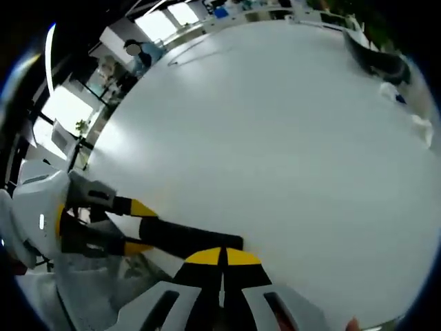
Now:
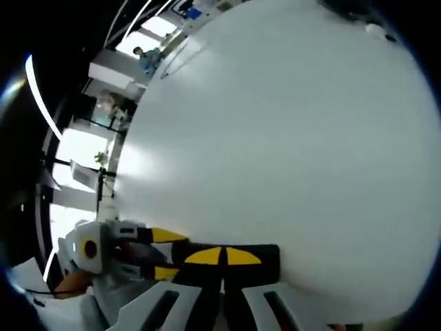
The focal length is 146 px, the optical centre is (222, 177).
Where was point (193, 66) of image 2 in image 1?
[203, 64]
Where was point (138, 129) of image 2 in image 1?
[128, 108]
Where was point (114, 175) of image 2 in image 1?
[91, 147]
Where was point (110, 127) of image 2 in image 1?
[100, 98]
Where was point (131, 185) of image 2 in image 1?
[106, 161]
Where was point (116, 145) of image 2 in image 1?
[99, 118]
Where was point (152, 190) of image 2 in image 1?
[128, 172]
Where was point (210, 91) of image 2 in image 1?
[213, 94]
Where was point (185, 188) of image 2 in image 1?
[163, 178]
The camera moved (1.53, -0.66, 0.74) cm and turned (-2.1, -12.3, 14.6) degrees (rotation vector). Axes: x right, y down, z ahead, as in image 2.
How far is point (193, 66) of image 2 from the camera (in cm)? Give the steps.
Match in image 1: (203, 64)
Lens distortion: too large to triangulate
Estimated depth ≈ 33.1 cm
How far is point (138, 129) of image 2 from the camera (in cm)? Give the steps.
Match in image 1: (128, 108)
Lens distortion: too large to triangulate
Estimated depth ≈ 54.1 cm
